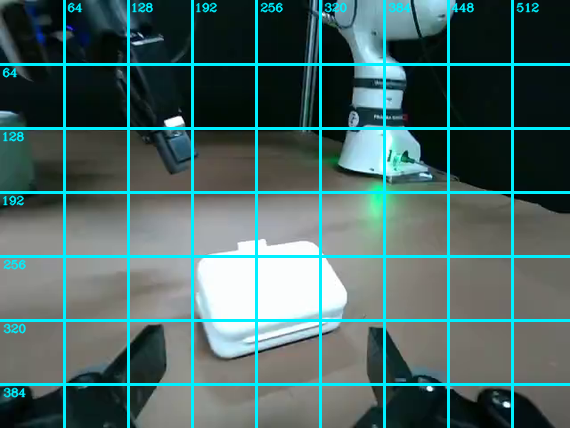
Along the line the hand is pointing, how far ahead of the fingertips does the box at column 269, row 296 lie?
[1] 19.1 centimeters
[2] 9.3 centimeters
[2] 9.3 centimeters
